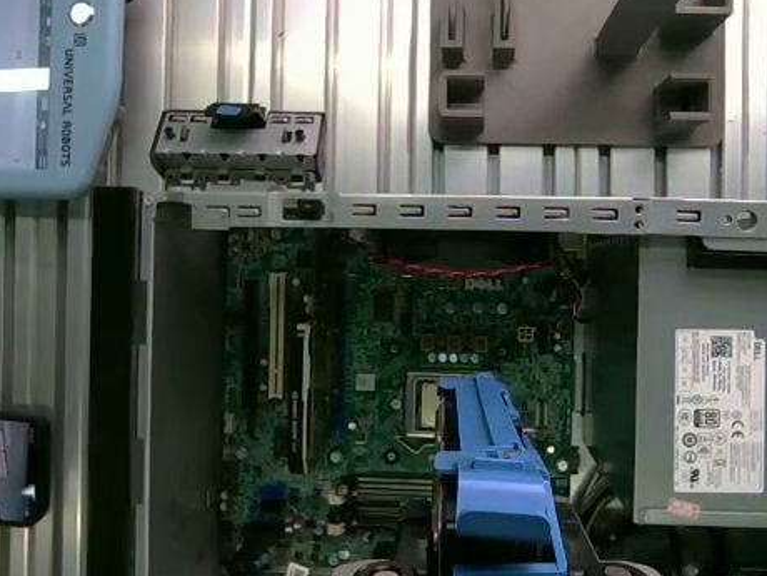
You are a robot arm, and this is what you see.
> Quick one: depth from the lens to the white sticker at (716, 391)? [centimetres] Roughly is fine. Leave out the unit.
31
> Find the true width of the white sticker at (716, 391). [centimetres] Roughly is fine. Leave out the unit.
4
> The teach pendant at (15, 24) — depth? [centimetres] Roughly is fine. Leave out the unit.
45
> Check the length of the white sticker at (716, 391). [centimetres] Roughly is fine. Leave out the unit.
8
